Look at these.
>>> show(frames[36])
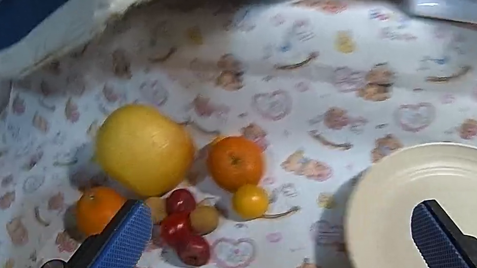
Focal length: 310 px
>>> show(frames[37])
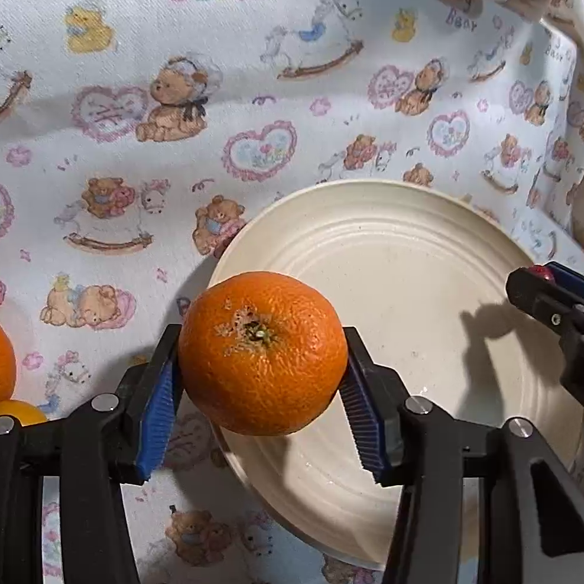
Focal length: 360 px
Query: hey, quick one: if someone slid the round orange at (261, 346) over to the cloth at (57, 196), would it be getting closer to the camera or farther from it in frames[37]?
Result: farther
